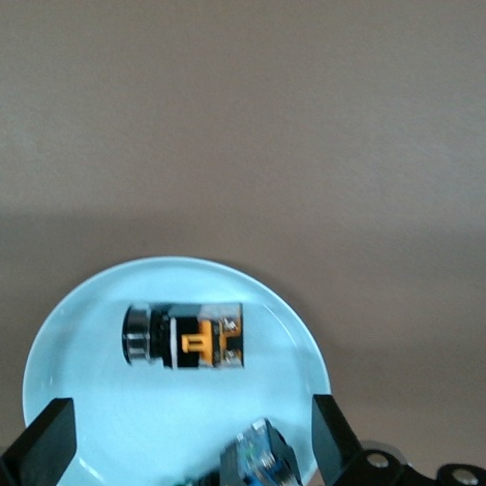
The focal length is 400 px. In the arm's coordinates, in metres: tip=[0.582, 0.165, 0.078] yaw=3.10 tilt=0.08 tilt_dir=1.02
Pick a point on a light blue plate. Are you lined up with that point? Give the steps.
Light blue plate: pixel (154, 426)
Going straight down, the gripper lands at: (206, 353)
Offset right in the image ≈ -0.037 m
Offset up in the image ≈ -0.064 m
Image right, in the arm's axes = (cos(yaw), sin(yaw)) = (cos(3.10), sin(3.10)) = (-0.999, 0.042)
Image up, in the arm's axes = (-sin(yaw), cos(yaw)) = (-0.042, -0.999)
Move = offset right × image right + offset up × image up = -0.037 × (-0.999, 0.042) + (-0.064) × (-0.042, -0.999) = (0.040, 0.062) m
New position = tip + move = (0.582, 0.165) + (0.040, 0.062) = (0.622, 0.227) m
Length of the move = √(0.040² + 0.062²) = 0.074 m
Lined up (within 0.02 m)? 0.074 ≥ 0.02, so no
